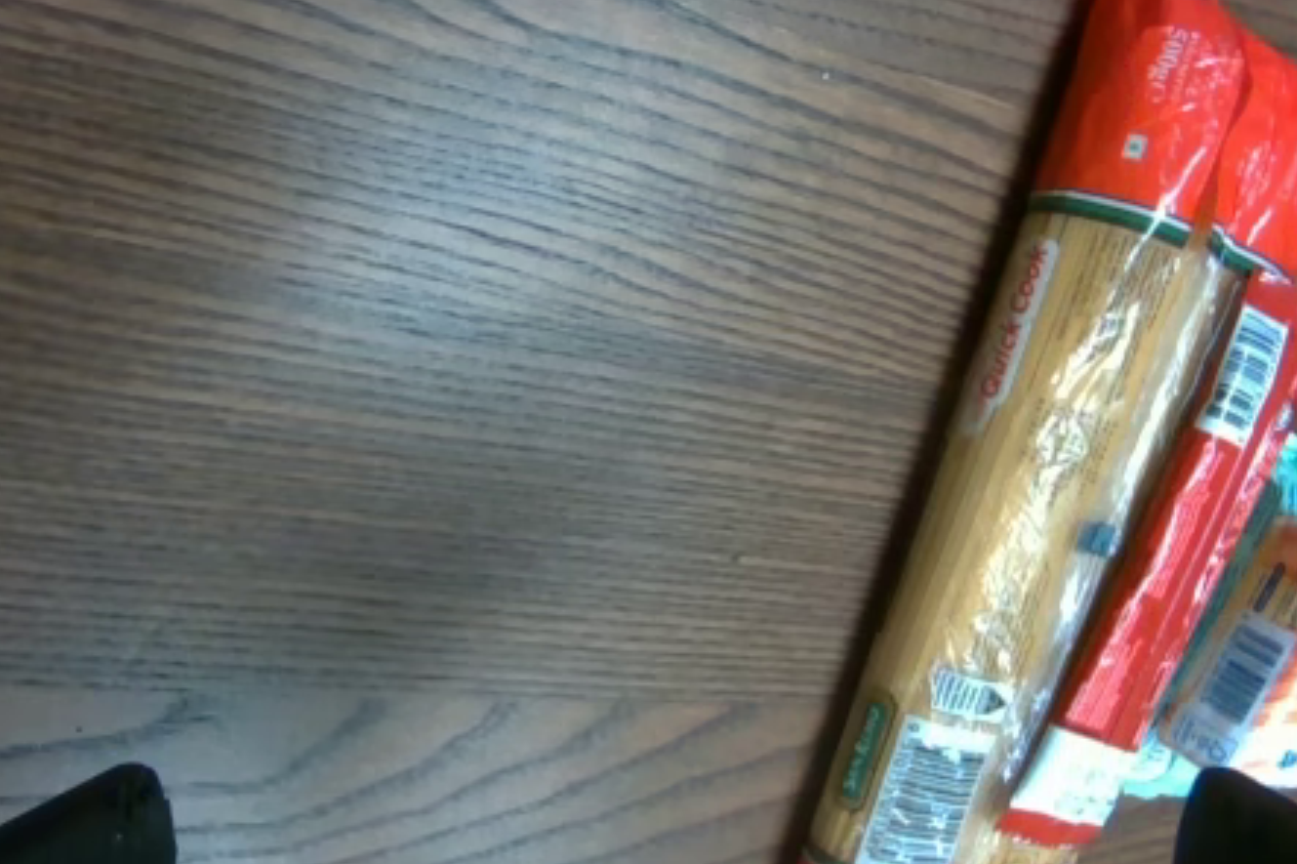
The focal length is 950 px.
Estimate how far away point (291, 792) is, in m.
0.21
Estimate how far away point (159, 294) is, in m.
0.18
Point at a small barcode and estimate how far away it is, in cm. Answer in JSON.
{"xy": [1251, 361], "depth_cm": 23.6}
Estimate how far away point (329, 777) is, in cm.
21.7
